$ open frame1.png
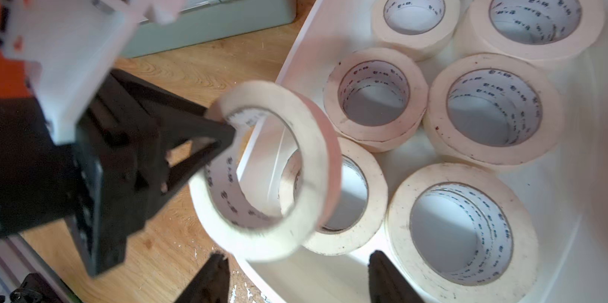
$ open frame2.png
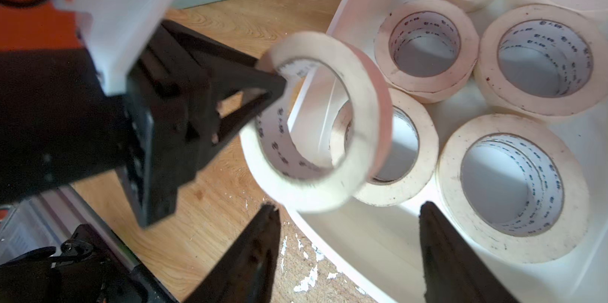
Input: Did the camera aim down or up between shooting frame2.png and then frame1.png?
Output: up
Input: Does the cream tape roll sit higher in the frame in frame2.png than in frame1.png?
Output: yes
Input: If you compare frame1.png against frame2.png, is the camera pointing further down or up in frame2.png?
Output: down
